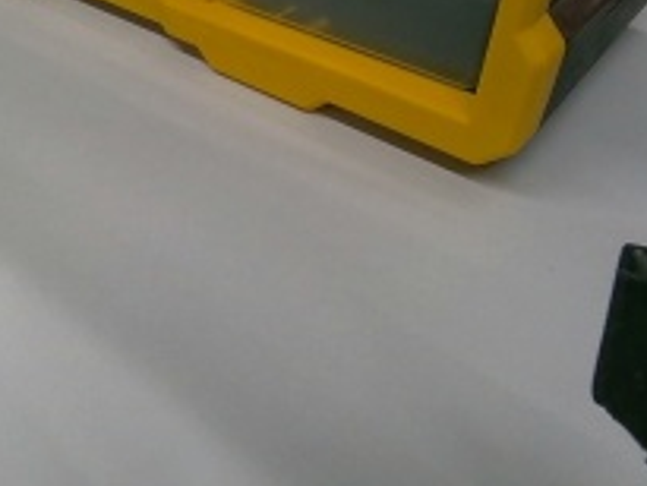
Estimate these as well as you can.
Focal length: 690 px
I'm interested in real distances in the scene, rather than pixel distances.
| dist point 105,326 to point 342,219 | 8.2 cm |
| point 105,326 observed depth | 18.8 cm |
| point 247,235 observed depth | 21.7 cm |
